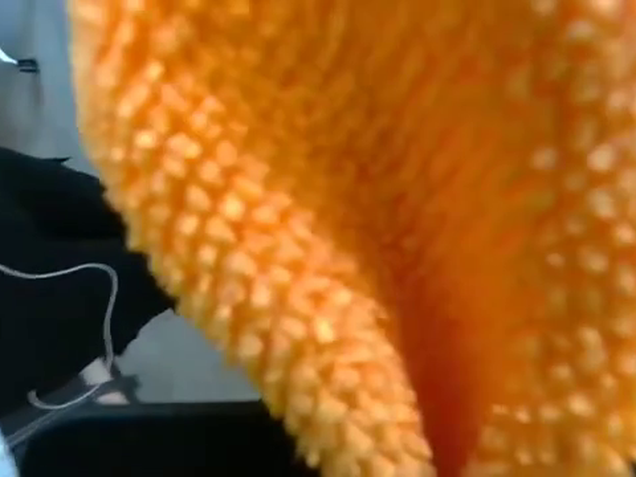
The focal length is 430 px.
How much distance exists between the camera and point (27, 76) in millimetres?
1584

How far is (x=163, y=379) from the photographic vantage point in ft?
5.011

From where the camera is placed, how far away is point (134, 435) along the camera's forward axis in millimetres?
35

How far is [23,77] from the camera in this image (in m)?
1.595

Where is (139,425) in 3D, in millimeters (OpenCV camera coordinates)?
(-14, 15, 35)

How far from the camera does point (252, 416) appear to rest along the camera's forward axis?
0.035 meters

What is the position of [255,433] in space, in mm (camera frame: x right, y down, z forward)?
(-5, 16, 35)

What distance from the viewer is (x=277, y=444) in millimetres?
35

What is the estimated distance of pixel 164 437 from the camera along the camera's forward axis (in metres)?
0.035

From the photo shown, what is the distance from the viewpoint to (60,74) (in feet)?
4.995

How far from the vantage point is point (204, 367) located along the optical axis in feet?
4.720
